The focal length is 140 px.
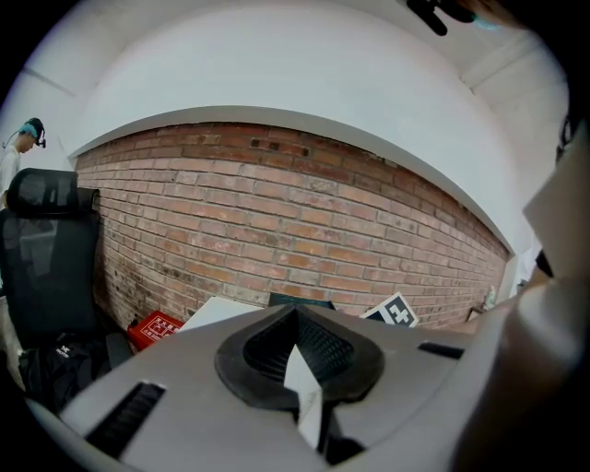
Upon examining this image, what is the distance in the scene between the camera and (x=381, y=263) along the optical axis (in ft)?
1.72

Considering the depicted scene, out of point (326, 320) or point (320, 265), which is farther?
point (320, 265)

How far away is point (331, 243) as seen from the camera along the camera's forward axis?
51.0 cm

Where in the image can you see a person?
(22,138)

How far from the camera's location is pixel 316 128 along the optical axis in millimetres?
395

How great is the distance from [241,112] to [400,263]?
855 mm

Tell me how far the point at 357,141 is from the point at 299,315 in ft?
1.78

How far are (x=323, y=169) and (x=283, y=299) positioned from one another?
0.51 meters

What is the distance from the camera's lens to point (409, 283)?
1.778 feet

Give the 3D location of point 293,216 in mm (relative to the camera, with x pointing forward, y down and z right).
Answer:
(496, -72, -3)

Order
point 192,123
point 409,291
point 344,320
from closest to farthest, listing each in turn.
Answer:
1. point 344,320
2. point 192,123
3. point 409,291

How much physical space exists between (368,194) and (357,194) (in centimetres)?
4.9

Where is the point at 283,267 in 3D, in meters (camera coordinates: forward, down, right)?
(0.511, 0.118, -0.041)

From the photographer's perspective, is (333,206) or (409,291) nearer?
(333,206)

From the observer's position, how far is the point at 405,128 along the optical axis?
1.132 feet

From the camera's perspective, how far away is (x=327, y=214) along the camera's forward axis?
1.644 ft

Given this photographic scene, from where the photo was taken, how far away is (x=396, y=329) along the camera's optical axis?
2.33 inches

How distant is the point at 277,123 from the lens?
40.5cm
